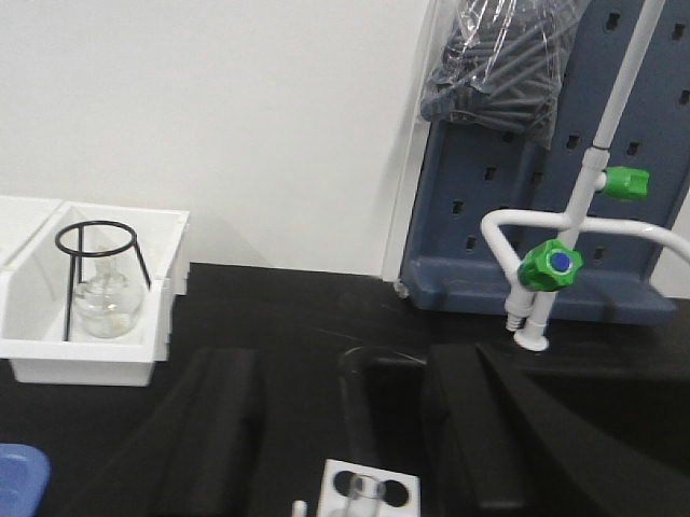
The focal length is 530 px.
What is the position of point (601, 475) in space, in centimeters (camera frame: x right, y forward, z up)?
(3.3, 6.9, -3.0)

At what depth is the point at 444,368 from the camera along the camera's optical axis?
10.5 cm

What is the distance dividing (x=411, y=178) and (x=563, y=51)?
245 millimetres

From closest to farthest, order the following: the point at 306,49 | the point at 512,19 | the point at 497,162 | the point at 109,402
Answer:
the point at 109,402
the point at 512,19
the point at 306,49
the point at 497,162

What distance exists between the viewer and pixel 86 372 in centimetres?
54.5

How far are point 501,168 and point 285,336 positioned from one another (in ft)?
1.22

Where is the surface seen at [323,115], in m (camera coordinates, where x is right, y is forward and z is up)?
(-0.028, 0.718, 0.173)

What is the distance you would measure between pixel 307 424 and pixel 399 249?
33.3 cm

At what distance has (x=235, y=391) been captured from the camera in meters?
0.10

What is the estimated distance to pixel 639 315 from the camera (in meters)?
0.76

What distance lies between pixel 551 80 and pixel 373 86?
219 mm

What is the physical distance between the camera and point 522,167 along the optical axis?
0.74 metres

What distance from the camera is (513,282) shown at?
511mm

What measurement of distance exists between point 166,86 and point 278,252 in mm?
279

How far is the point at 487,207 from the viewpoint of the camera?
76.4 cm

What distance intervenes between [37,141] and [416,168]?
1.669 ft

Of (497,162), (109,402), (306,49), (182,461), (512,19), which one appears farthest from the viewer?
(497,162)

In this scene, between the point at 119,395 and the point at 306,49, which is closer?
the point at 119,395

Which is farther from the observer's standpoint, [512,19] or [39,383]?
[512,19]

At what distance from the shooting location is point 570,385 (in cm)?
68.7

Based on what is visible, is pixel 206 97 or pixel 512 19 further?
pixel 206 97

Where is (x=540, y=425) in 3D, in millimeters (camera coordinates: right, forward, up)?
(30, 83, -28)

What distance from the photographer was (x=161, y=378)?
0.58 metres
